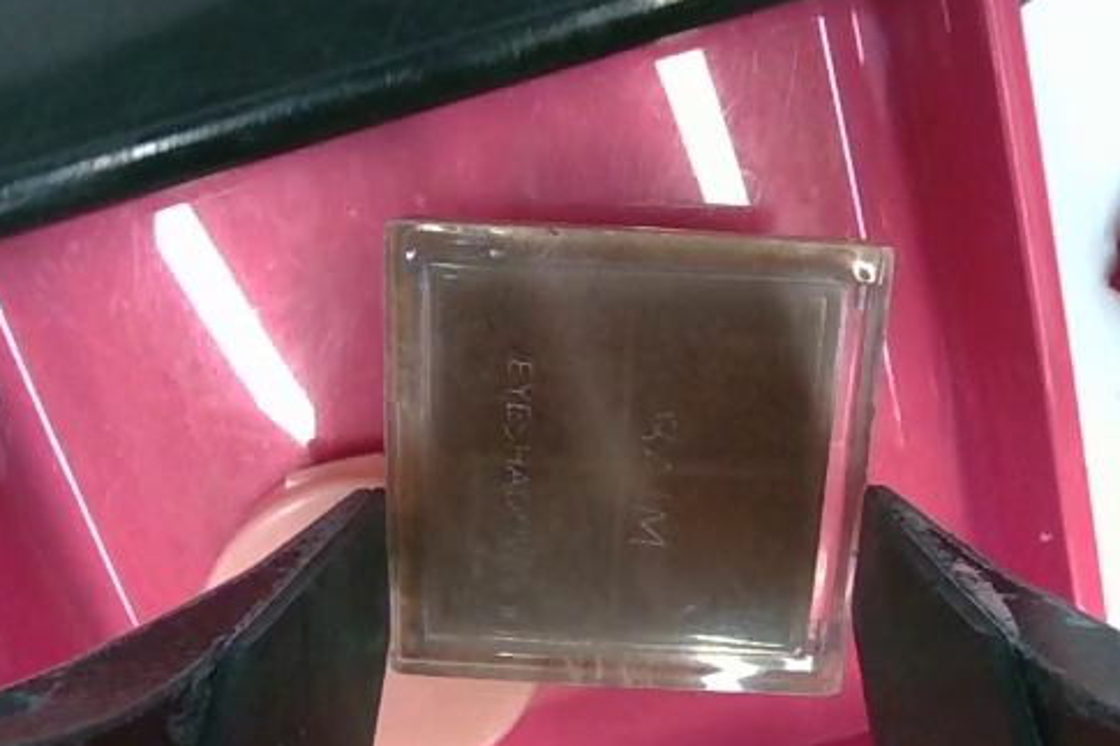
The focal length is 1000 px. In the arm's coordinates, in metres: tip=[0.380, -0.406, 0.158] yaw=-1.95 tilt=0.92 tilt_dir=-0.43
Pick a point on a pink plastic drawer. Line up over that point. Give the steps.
Pink plastic drawer: at (42, 400)
Going straight down, the gripper lands at: (625, 511)
Offset right in the image: about -0.092 m
Offset up in the image: about 0.017 m
Image right, in the arm's axes = (cos(yaw), sin(yaw)) = (cos(-1.95), sin(-1.95)) = (-0.370, -0.929)
Image up, in the arm's axes = (-sin(yaw), cos(yaw)) = (0.929, -0.370)
Move = offset right * image right + offset up * image up = -0.092 * (-0.370, -0.929) + 0.017 * (0.929, -0.370) = (0.050, 0.079) m
Goal = tip + move = (0.380, -0.406) + (0.050, 0.079) = (0.430, -0.327) m
Distance to move = sqrt(0.050^2 + 0.079^2) = 0.093 m
Lined up before moving (within 0.02 m)? 0.093 >= 0.02, so no
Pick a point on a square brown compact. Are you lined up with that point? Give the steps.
Square brown compact: at (633, 366)
Going straight down, the gripper lands at: (625, 511)
Offset right in the image: about 0.000 m
Offset up in the image: about 0.022 m
Image right, in the arm's axes = (cos(yaw), sin(yaw)) = (cos(-1.95), sin(-1.95)) = (-0.370, -0.929)
Image up, in the arm's axes = (-sin(yaw), cos(yaw)) = (0.929, -0.370)
Move = offset right * image right + offset up * image up = 0.000 * (-0.370, -0.929) + 0.022 * (0.929, -0.370) = (0.020, -0.008) m
Goal = tip + move = (0.380, -0.406) + (0.020, -0.008) = (0.400, -0.414) m
Distance to move = sqrt(0.020^2 + (-0.008)^2) = 0.022 m
Lined up (within 0.02 m)? 0.022 >= 0.02, so no
